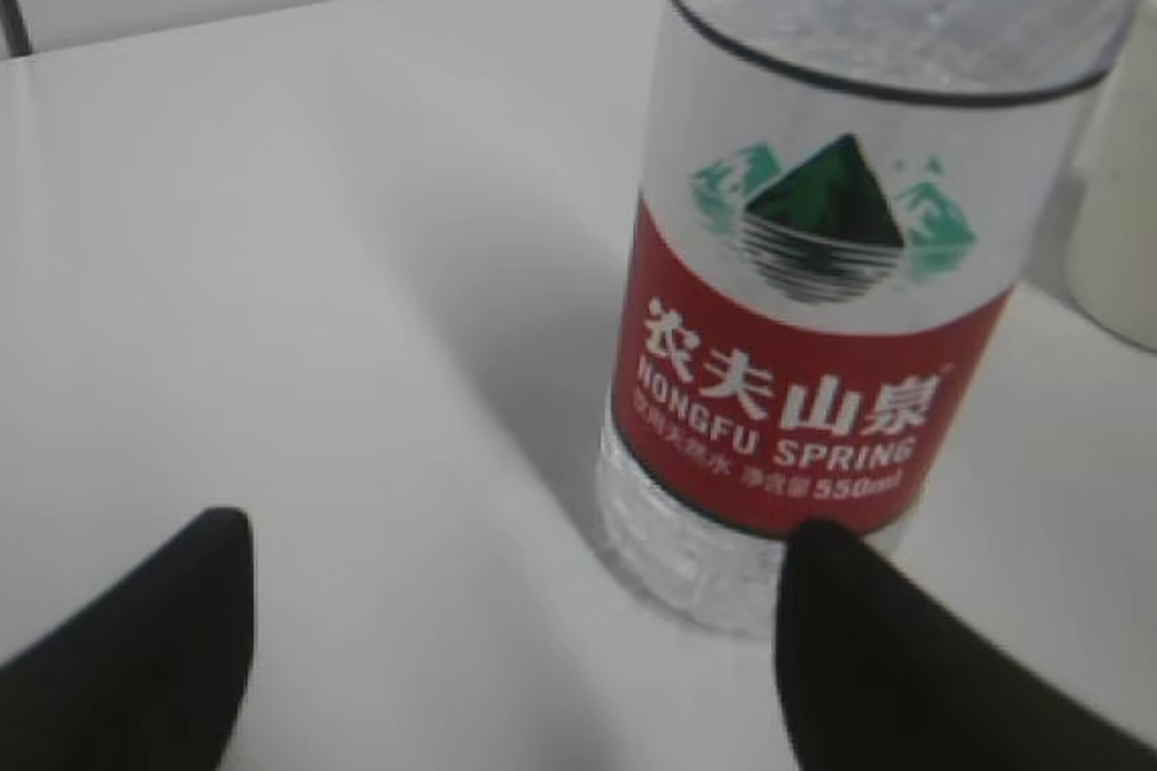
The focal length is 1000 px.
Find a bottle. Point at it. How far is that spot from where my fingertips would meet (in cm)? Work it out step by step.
Where the fingertips would meet: pixel (525, 557), depth ≈ 12.0 cm
Bottle: pixel (898, 15), depth ≈ 12.0 cm
Ahead = object depth − fingertip depth = 12.0 − 12.0 = 0.0 cm
Right of the fingertips ≈ 4.5 cm
Down from the fingertips ≈ -6.5 cm
Straight-line distance = √(ahead² + right² + down²) = √(0.0² + 4.5² + (-6.5)²) = 7.9 cm
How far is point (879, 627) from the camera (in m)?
0.093
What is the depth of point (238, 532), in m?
0.110
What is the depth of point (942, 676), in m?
0.085
